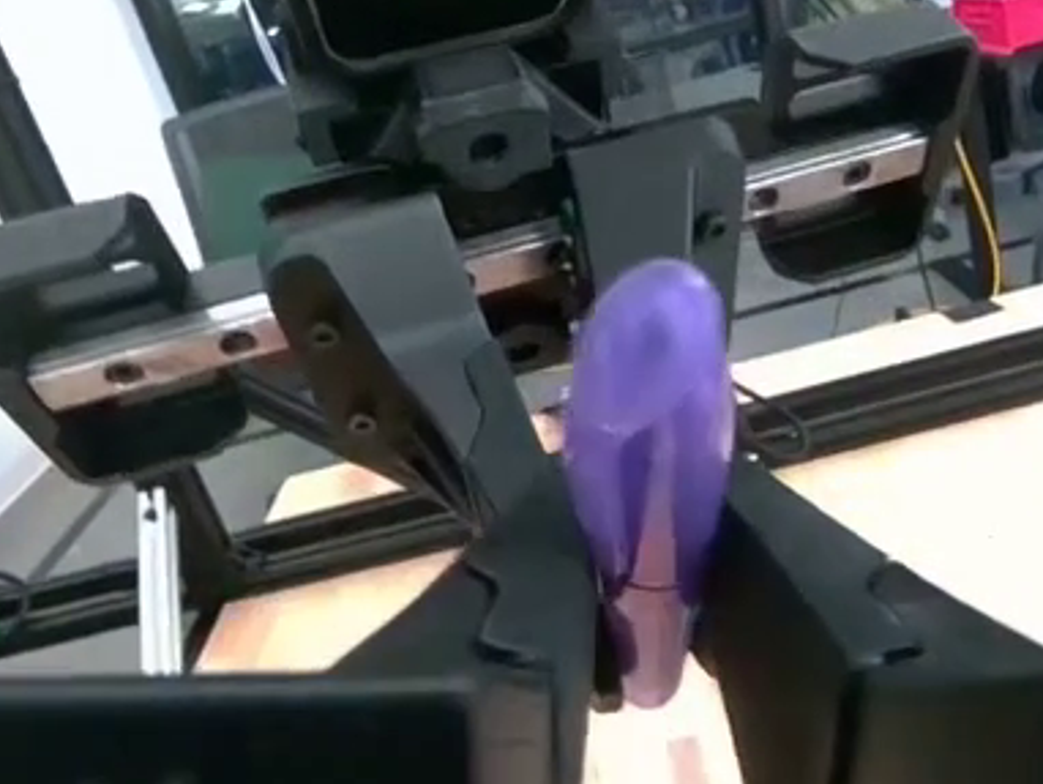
Give me the depth of the purple marker at x=651, y=394. In cm, please. Format: JSON

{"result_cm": 7.7}

I need the width of the purple marker at x=651, y=394. In cm, please. Format: JSON

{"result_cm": 1.5}

